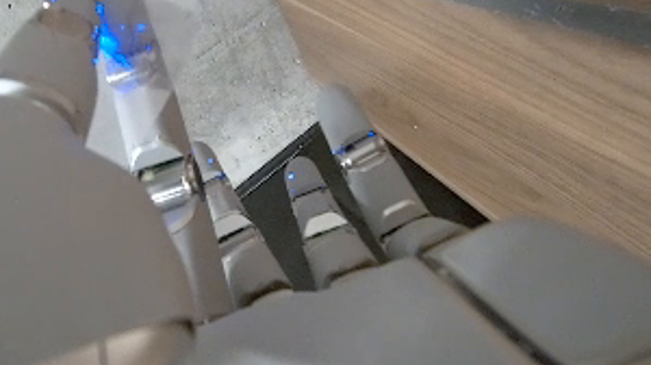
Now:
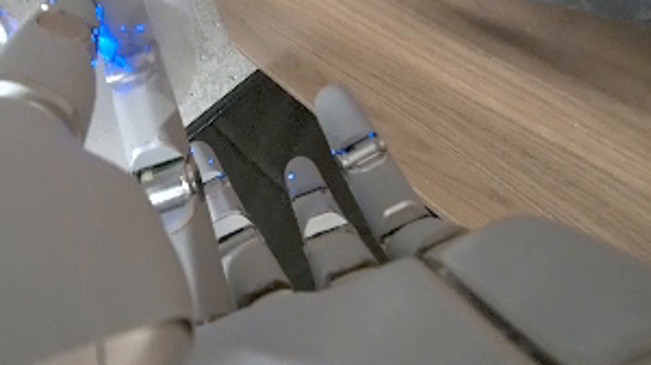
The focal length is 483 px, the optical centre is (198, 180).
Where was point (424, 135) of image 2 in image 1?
[532, 182]
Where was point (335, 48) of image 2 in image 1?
[427, 89]
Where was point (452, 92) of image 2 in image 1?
[567, 141]
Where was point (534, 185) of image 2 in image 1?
out of view
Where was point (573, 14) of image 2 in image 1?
out of view
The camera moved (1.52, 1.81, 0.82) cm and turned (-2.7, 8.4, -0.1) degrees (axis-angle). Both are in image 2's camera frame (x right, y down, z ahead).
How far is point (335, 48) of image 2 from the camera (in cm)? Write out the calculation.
In image 1: (427, 89)
Lens distortion: small, but non-square pixels can throw off triangulation
Depth ≈ 48.3 cm
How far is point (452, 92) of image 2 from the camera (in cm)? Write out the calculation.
In image 1: (567, 141)
Lens distortion: small, but non-square pixels can throw off triangulation
Depth ≈ 34.2 cm
